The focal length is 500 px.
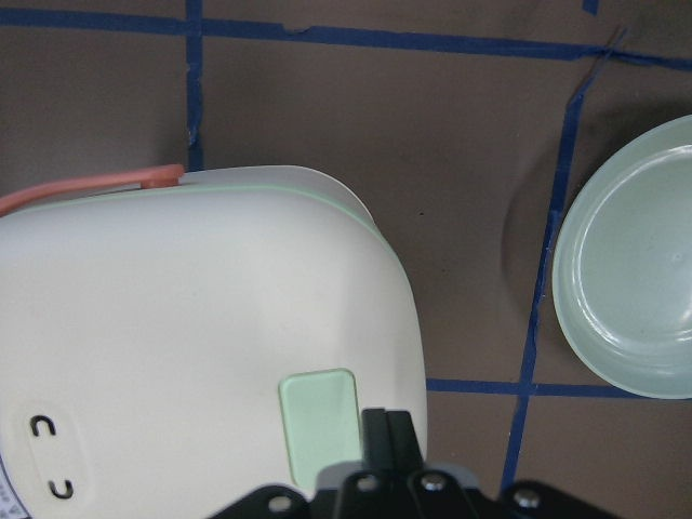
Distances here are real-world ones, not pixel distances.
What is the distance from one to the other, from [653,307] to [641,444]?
12.2 centimetres

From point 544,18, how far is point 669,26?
0.266 feet

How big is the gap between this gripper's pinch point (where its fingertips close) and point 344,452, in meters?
0.022

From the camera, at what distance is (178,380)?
0.565 ft

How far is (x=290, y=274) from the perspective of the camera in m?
0.166

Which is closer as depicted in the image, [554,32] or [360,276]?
[360,276]

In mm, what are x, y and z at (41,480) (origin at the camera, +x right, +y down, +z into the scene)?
(-114, 82, 182)

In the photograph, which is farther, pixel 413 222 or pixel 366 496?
pixel 413 222

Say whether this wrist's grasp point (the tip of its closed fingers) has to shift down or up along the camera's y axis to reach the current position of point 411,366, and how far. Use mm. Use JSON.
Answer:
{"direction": "up", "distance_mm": 21}

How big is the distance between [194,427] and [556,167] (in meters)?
0.277

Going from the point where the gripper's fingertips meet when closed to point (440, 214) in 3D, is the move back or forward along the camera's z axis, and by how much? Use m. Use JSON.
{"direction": "forward", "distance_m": 0.182}

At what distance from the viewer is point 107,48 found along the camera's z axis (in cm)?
30.8

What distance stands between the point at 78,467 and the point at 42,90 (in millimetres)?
246

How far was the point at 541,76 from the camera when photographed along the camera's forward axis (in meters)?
0.319

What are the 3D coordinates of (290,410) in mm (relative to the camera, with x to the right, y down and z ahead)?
(-21, 53, 171)

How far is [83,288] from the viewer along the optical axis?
0.166 m

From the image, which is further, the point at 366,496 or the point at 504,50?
the point at 504,50

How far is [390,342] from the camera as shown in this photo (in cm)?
17.5

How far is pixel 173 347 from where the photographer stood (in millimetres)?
170

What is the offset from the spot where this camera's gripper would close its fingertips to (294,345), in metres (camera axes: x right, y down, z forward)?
(-0.030, -0.030, 0.009)

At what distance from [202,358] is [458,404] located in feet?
0.855

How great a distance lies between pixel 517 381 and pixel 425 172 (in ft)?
0.569

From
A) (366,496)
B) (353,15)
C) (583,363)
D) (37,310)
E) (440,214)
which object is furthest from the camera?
(583,363)

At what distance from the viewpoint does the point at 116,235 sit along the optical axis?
16.5cm

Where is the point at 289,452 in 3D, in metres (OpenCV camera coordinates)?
(-0.022, 0.069, 0.176)

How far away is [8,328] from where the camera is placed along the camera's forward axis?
0.168 metres

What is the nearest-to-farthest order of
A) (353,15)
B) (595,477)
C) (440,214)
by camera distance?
(353,15) → (440,214) → (595,477)
